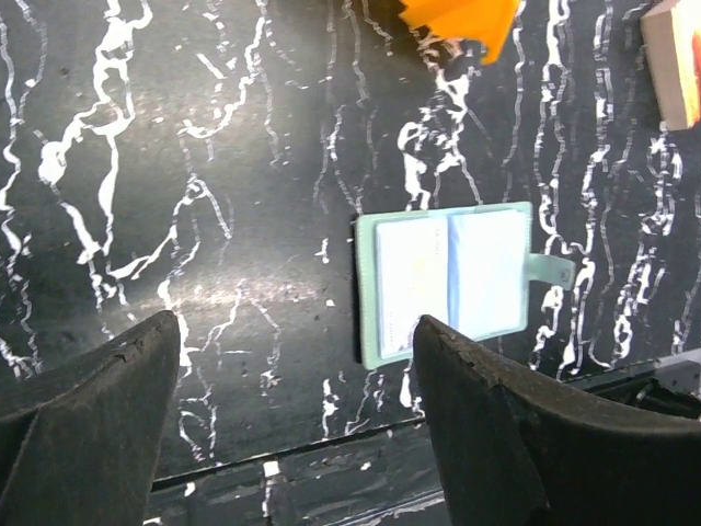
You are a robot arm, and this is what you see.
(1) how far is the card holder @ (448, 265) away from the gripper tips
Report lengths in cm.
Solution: 22
